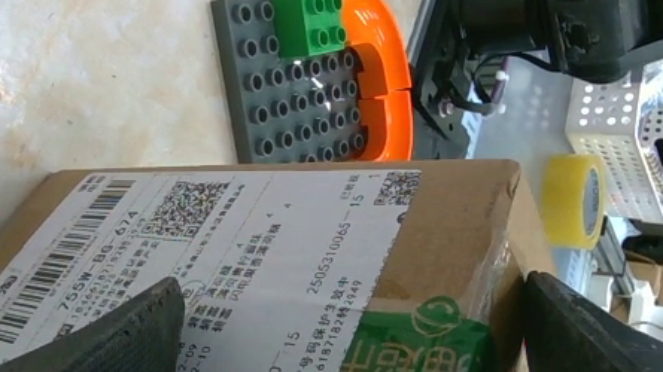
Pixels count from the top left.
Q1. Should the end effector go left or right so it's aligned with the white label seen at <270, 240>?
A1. Left for the white label seen at <270, 240>.

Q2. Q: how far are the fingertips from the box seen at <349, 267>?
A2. The gap is 0.8 cm.

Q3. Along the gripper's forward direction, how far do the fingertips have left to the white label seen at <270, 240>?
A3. Estimated 1.6 cm.

